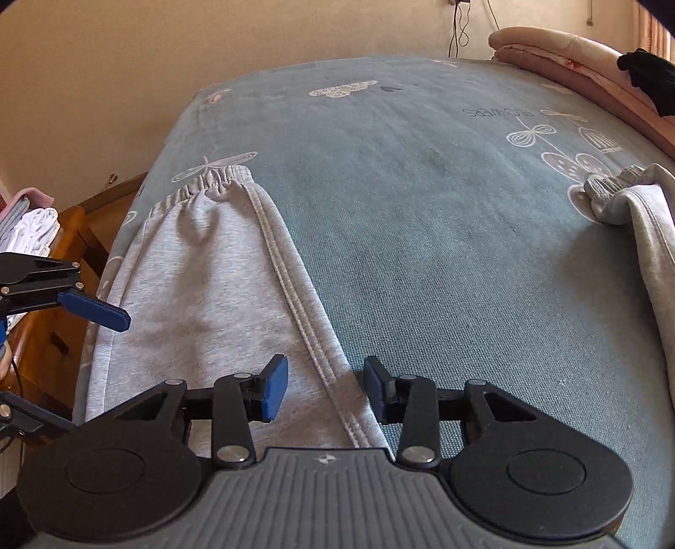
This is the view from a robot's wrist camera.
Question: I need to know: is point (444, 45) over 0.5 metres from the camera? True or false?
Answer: true

